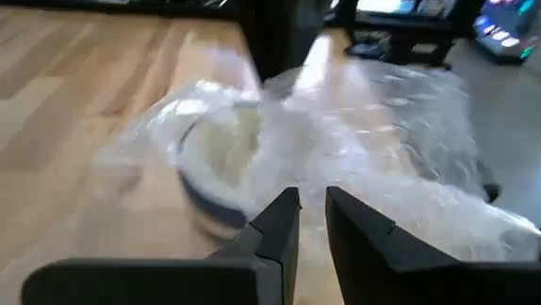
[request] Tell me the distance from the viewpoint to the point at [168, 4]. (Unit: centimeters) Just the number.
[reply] 55.8
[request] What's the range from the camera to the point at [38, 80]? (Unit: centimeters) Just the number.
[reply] 38.6
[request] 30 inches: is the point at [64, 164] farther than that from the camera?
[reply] No
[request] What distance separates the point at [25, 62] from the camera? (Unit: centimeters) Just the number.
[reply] 41.5
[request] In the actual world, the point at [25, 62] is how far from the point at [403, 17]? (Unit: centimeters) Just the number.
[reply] 62.9
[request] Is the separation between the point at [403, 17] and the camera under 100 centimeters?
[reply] Yes
